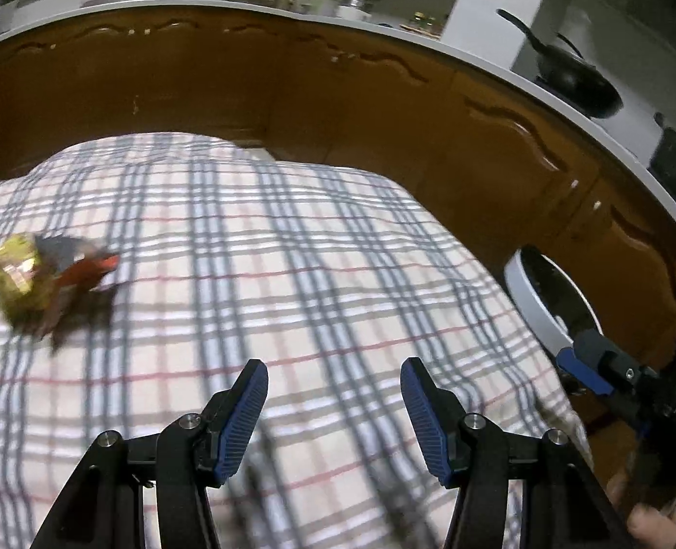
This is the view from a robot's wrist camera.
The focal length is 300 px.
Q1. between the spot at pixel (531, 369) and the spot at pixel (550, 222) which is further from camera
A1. spot at pixel (550, 222)

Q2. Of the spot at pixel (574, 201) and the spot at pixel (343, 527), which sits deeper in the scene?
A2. spot at pixel (574, 201)

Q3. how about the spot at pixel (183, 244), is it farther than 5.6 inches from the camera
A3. yes

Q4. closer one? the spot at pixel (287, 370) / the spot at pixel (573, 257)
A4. spot at pixel (287, 370)

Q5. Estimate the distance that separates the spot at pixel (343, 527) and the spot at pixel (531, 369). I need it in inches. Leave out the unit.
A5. 9.1

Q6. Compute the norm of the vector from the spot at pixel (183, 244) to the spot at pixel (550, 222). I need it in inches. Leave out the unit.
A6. 28.4

